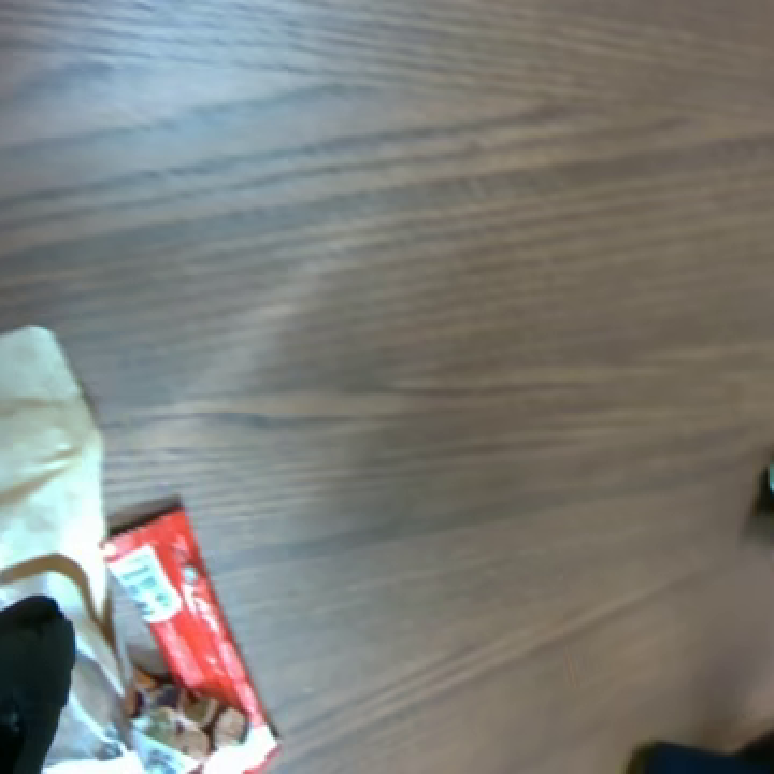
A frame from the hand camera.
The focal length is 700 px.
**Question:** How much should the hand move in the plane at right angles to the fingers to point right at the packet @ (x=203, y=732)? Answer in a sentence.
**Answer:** The alignment correction needed for the packet @ (x=203, y=732) in the end effector's frame is 9.5 centimeters to the left and 18.8 centimeters down.

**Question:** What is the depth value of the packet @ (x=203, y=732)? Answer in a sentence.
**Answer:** Seen from the camera, the packet @ (x=203, y=732) lies at a depth of 29.5 centimeters.

